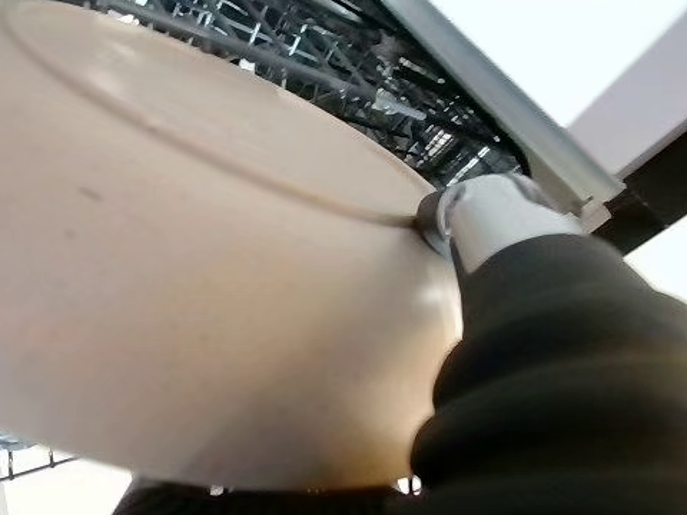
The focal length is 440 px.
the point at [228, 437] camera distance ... 72 mm
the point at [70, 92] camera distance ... 75 mm
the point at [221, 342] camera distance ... 73 mm
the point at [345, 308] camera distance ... 85 mm
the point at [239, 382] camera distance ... 73 mm
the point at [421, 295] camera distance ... 95 mm
